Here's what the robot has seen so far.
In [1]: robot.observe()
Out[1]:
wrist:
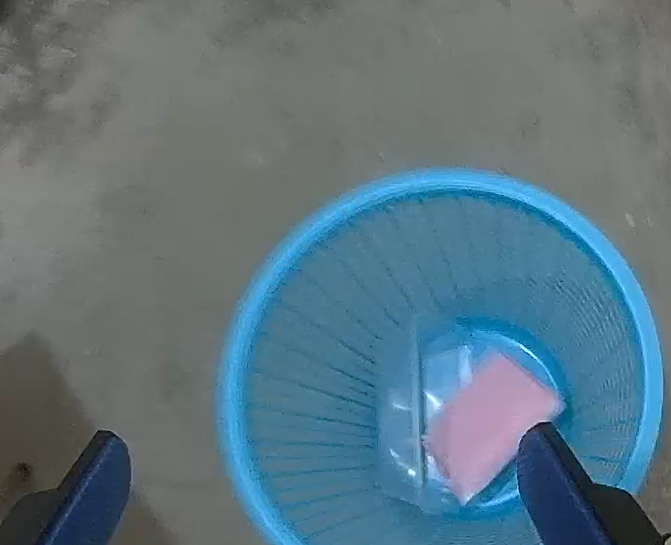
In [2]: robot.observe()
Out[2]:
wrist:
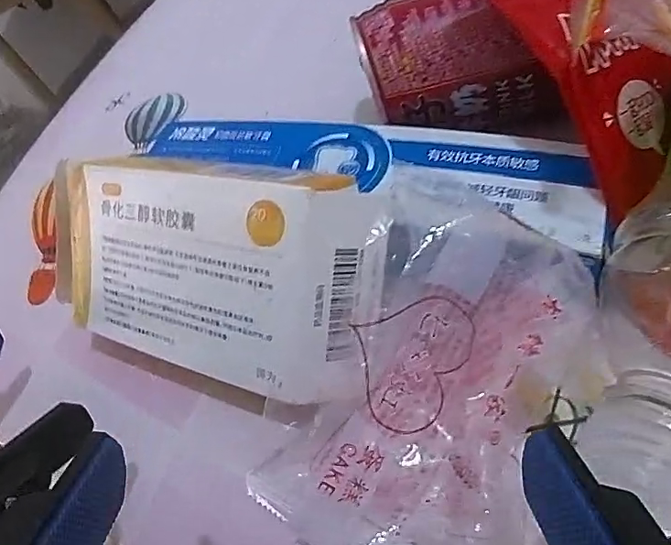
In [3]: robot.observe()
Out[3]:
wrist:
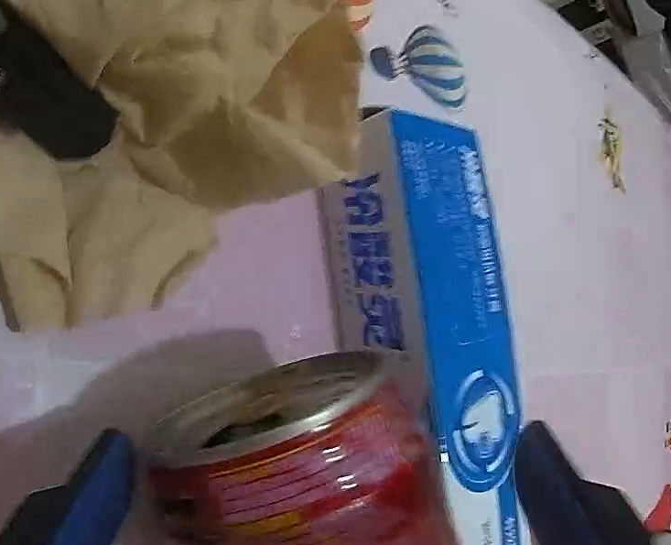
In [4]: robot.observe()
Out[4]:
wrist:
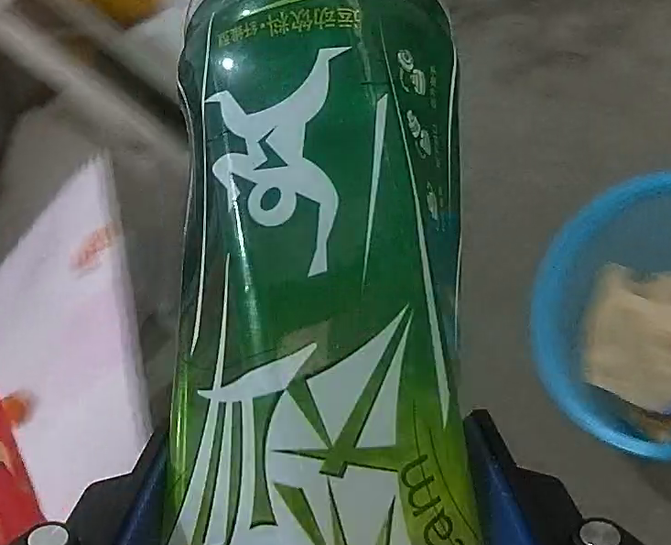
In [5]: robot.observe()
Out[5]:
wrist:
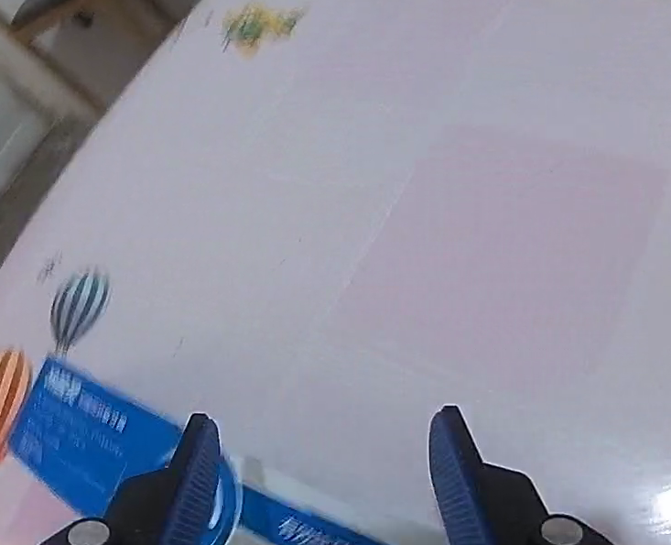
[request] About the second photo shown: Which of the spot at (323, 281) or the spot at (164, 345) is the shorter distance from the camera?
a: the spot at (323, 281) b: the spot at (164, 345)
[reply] a
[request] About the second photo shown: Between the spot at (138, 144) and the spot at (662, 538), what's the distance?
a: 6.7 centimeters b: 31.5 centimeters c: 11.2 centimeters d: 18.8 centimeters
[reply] b
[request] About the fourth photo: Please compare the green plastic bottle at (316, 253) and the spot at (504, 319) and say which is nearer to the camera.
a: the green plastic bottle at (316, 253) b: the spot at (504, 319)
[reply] a
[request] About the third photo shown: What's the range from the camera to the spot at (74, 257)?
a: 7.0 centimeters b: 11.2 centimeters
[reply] b
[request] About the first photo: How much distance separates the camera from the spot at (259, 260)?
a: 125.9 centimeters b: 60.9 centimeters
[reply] b
